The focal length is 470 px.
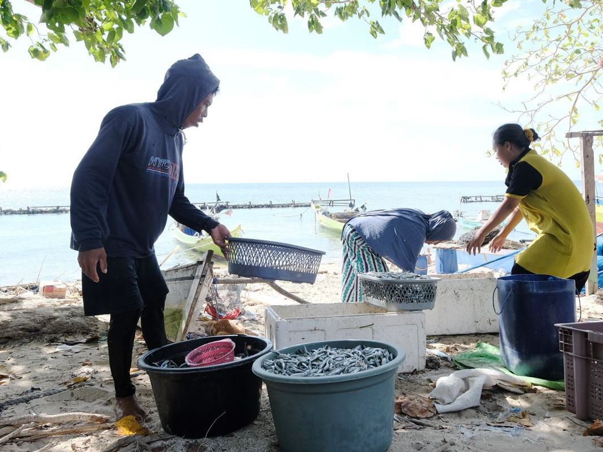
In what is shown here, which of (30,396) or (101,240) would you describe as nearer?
(101,240)

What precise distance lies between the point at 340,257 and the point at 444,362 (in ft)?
53.0

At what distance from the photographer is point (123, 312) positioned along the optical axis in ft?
8.62

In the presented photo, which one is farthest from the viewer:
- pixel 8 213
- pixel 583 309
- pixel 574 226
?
pixel 8 213

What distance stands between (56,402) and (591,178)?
6.90 meters

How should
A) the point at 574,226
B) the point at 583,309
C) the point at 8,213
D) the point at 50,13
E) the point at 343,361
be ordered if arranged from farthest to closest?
the point at 8,213 > the point at 583,309 > the point at 574,226 > the point at 50,13 > the point at 343,361

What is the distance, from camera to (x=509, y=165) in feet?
13.1

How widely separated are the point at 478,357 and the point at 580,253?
1185mm

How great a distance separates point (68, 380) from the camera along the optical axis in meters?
3.58

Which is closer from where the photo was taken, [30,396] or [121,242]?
[121,242]

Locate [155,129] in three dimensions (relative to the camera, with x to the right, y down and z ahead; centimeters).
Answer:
(-88, -58, 281)

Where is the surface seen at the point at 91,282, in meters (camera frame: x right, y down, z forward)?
(-1.16, 0.31, 2.58)

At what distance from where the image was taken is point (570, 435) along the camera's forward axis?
8.02 ft

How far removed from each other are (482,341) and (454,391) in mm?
1882

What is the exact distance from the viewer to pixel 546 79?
23.1 ft

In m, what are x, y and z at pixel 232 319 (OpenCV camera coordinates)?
(-0.80, 1.08, 5.39)

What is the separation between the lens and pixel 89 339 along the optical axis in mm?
4773

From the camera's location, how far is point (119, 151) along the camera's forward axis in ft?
8.42

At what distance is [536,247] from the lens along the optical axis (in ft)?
12.8

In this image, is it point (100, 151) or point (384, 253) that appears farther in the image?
point (384, 253)

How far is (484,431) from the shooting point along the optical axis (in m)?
2.52

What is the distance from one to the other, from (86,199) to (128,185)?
1.05ft

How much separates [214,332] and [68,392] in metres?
1.34
